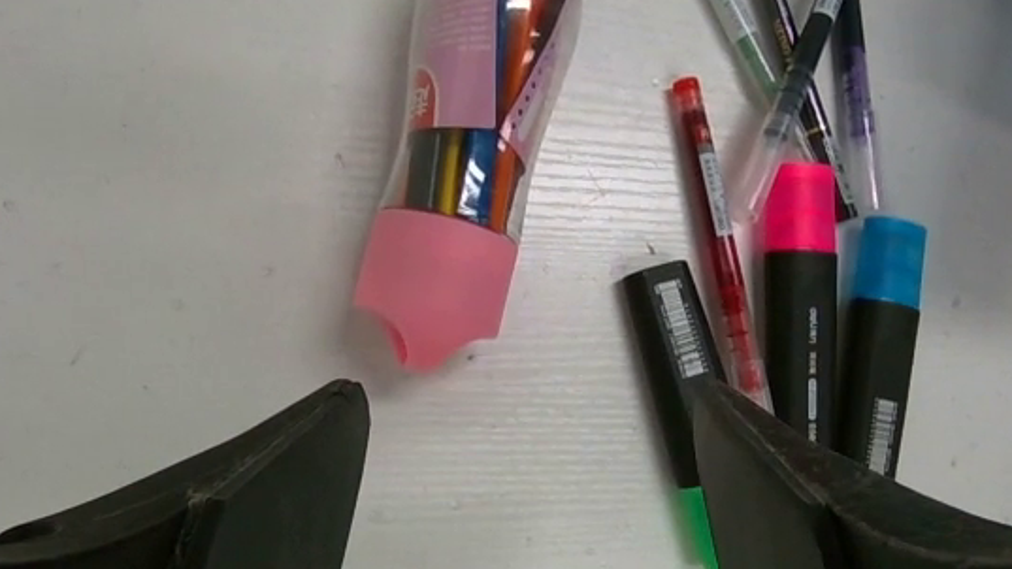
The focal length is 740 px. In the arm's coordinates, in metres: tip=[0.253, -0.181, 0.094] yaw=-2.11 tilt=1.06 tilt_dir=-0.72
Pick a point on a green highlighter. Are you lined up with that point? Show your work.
Green highlighter: pixel (675, 341)
Spot straight below the gripper: (459, 406)
Gap right in the image ~ 0.069 m
Gap up in the image ~ 0.020 m
Image right, in the arm's axes = (cos(yaw), sin(yaw)) = (cos(-2.11), sin(-2.11)) = (-0.513, -0.858)
Image up, in the arm's axes = (-sin(yaw), cos(yaw)) = (0.858, -0.513)
Move = gap right * image right + gap up * image up = 0.069 * (-0.513, -0.858) + 0.020 * (0.858, -0.513) = (-0.018, -0.069) m
Goal = tip + move = (0.253, -0.181) + (-0.018, -0.069) = (0.235, -0.250) m
Distance to move = sqrt((-0.018)**2 + (-0.069)**2) = 0.071 m
Lined up (within 0.02 m)? 0.071 >= 0.02, so no
